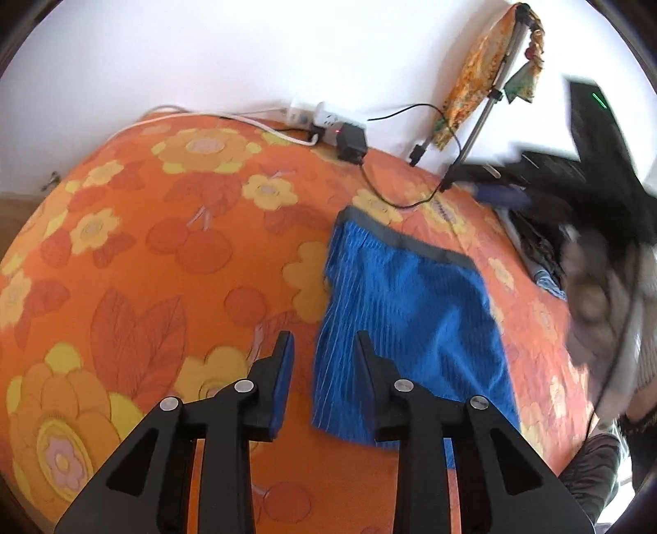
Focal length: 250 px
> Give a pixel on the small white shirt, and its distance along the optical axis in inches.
No small white shirt in view, so I can't say.
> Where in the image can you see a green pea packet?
I can't answer that: there isn't a green pea packet in the photo.
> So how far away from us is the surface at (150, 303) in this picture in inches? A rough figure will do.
around 6 inches
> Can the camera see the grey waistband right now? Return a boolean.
true
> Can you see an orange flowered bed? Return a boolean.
true
